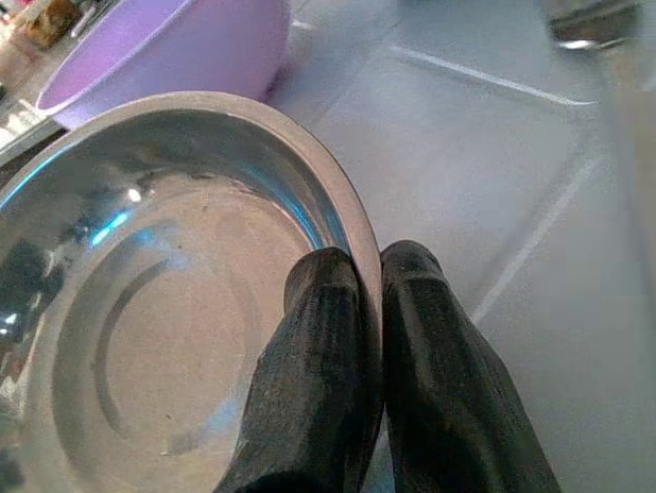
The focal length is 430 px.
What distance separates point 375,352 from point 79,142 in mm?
118

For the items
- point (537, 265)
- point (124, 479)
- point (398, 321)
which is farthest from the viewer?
point (124, 479)

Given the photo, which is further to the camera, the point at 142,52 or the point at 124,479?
the point at 142,52

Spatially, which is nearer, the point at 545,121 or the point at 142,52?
the point at 545,121

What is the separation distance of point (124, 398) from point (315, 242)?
0.250 feet

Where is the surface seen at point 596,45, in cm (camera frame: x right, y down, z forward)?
(7.5, -5.6, 11.9)

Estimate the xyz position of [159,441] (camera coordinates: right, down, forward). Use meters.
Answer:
(-0.046, 0.054, 0.120)

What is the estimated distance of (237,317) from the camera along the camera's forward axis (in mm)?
124

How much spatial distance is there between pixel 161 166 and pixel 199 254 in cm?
3.2

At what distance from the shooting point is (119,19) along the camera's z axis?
0.259 metres

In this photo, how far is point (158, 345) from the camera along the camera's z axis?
133 mm

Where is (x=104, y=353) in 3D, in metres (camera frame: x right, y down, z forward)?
(-0.073, 0.035, 0.143)

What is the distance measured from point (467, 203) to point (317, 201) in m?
0.041

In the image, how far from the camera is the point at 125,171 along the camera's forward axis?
0.478 feet

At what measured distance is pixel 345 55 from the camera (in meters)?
0.190

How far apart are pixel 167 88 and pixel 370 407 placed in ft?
0.452

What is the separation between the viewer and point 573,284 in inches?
3.66

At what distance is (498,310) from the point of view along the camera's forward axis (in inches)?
3.70

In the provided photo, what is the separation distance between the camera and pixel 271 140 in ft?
0.353

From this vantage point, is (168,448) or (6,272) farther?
(6,272)

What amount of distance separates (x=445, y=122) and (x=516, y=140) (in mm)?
24

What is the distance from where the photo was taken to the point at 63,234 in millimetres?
151

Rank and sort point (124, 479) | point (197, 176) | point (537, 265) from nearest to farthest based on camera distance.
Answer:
point (537, 265) → point (124, 479) → point (197, 176)
